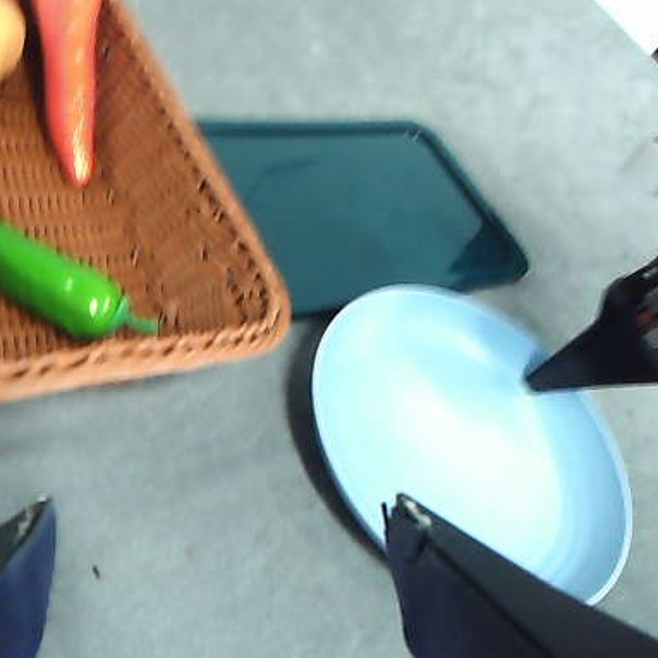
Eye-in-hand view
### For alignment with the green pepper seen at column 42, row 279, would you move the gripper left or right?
left

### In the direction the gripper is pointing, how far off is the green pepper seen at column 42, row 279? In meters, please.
0.231 meters

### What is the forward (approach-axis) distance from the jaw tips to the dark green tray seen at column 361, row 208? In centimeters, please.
43.4 centimeters

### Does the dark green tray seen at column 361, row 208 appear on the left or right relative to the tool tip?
right

